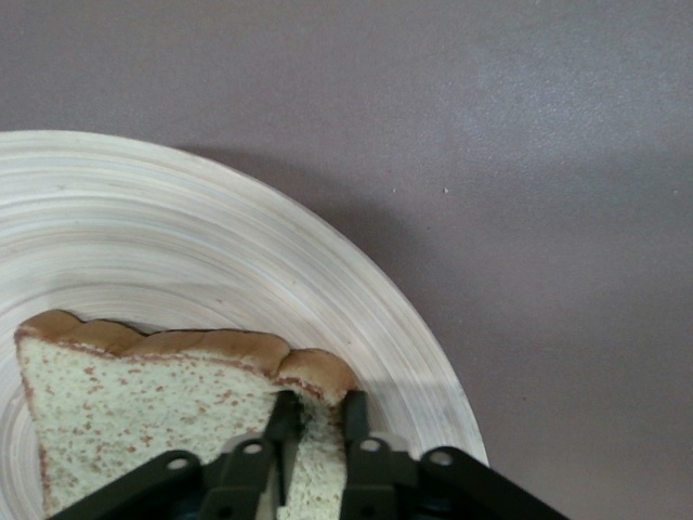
distance pixel <66, 165> and pixel <662, 49>
(Unit: inches) about 8.5 inches
Point to a plate. <218, 249>
Can you see the bread? Write 1 for yes and 0 for no. 1
camera to pixel <551, 218> distance pls
(Unit: inches) about 6.8 inches
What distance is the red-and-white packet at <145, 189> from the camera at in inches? red-and-white packet not found
